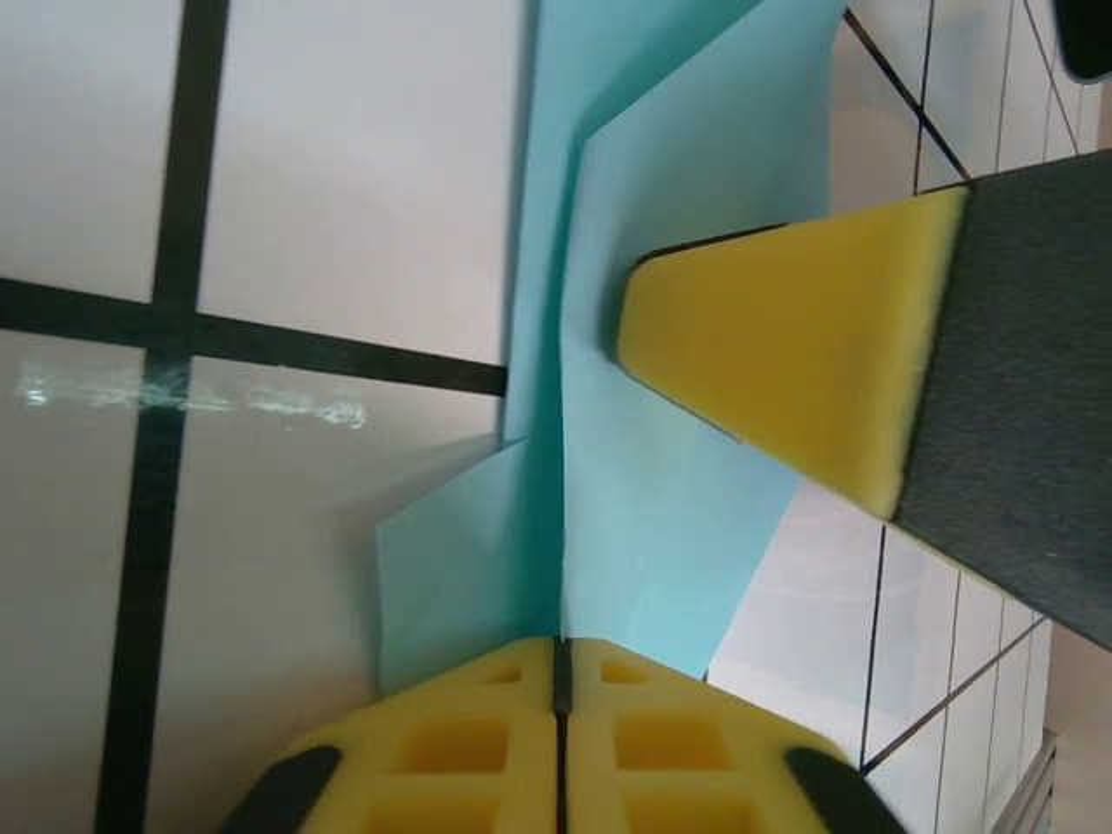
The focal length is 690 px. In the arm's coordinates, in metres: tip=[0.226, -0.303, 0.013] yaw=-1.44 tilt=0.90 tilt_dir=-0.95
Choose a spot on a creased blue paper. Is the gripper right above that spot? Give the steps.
Creased blue paper: at (666, 511)
Where the gripper would land: (529, 658)
Error right in the picture: about 0.031 m
Error up in the picture: about 0.016 m
Picture right, in the arm's axes = (cos(yaw), sin(yaw)) = (cos(-1.44), sin(-1.44)) = (0.130, -0.991)
Picture up, in the arm's axes = (-sin(yaw), cos(yaw)) = (0.991, 0.130)
Move = error right * picture right + error up * picture up = 0.031 * (0.130, -0.991) + 0.016 * (0.991, 0.130) = (0.020, -0.029) m
Goal = tip + move = (0.226, -0.303) + (0.020, -0.029) = (0.246, -0.332) m
Distance to move = sqrt(0.020^2 + (-0.029)^2) = 0.035 m
Lined up (within 0.02 m)? 0.035 >= 0.02, so no
